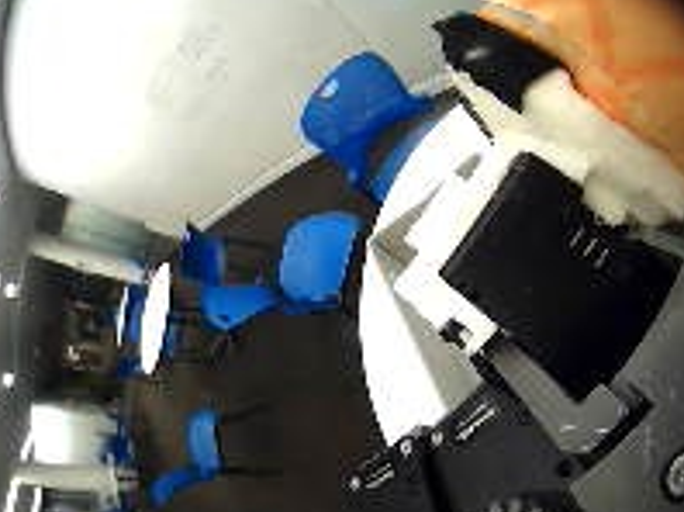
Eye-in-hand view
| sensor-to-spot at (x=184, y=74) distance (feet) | 4.9 |
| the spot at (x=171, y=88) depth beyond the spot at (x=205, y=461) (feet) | 1.0 |
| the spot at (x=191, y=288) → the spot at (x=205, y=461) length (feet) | 7.5 |
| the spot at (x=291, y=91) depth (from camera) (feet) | 5.7 |
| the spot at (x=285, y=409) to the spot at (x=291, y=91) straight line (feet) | 7.6 |
